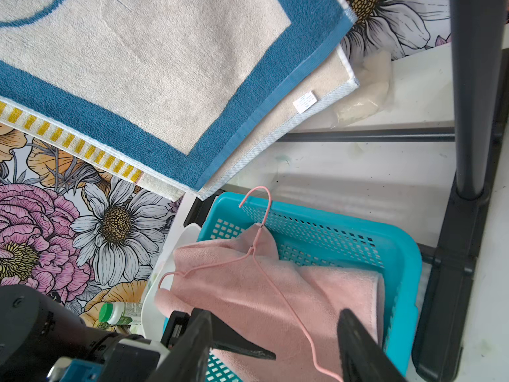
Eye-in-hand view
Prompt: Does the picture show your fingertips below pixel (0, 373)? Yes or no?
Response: no

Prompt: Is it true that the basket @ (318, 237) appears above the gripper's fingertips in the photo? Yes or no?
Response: yes

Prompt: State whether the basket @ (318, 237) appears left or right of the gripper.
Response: right

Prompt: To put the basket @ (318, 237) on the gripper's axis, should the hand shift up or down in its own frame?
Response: down

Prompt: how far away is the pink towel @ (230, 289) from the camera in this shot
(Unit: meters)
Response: approximately 0.359 m

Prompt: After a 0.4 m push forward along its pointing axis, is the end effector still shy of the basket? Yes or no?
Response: no

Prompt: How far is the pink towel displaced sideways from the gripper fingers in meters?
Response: left: 0.073 m

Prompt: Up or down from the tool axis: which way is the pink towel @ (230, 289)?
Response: down

